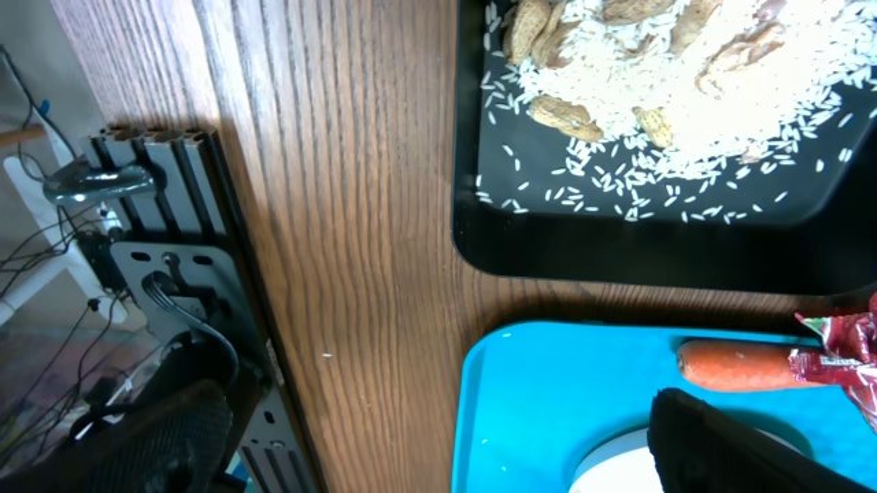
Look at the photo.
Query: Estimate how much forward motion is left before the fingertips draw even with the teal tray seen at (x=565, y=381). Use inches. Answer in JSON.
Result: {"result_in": 6.4}
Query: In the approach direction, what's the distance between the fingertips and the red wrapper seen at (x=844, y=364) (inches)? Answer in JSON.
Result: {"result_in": 4.0}
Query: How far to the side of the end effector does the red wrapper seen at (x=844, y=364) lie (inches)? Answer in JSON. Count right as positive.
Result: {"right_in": 8.0}
